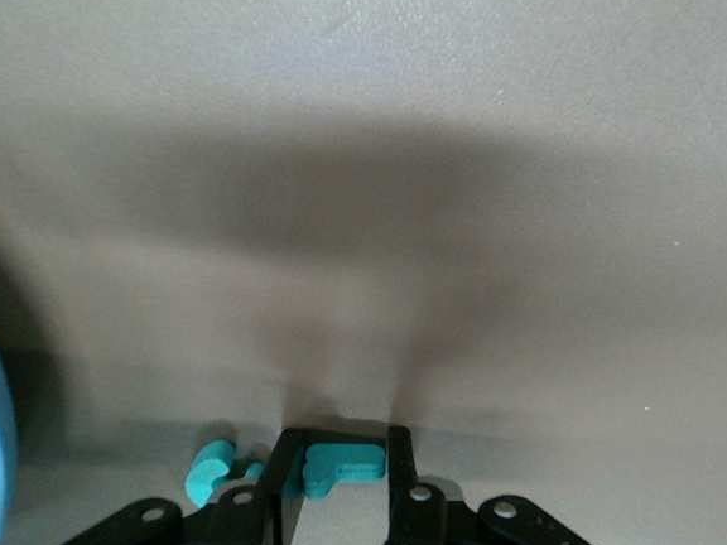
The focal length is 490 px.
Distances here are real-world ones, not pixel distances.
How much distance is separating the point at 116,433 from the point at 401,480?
9.2cm

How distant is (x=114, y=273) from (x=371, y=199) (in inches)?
2.88

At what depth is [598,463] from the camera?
15.9 centimetres

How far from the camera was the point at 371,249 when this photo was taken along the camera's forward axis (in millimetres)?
132

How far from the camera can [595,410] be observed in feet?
0.496

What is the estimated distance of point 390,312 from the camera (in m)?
0.139

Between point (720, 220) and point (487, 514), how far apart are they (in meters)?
0.099

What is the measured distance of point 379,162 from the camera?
12.4cm

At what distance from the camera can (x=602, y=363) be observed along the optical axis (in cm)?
14.5

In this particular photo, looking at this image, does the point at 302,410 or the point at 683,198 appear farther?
the point at 302,410

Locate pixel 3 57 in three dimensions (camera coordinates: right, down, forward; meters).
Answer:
(-0.084, -0.050, 0.115)

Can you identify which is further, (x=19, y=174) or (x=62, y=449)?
(x=62, y=449)

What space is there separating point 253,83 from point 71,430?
120 millimetres

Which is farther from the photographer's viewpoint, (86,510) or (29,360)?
(86,510)

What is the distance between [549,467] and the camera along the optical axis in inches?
6.29

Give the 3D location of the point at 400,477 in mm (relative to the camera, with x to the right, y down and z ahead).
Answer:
(10, 54, 128)

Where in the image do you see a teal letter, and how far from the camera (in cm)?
(347, 464), 14.8 cm

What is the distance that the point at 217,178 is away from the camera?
0.411ft
